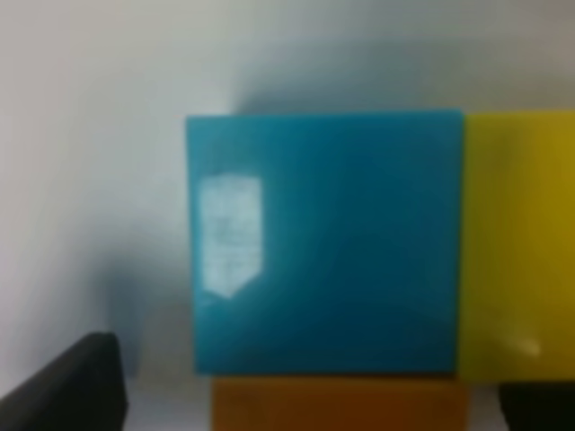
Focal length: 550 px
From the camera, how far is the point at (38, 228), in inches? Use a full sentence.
From the lens, the point at (38, 228) is about 5.0 inches away.
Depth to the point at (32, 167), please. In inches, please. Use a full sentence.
The z-distance from the camera to the point at (32, 167) is 5.0 inches.
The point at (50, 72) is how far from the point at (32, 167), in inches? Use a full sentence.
A straight line from the point at (32, 167) to the point at (50, 72) would be 0.9 inches long.
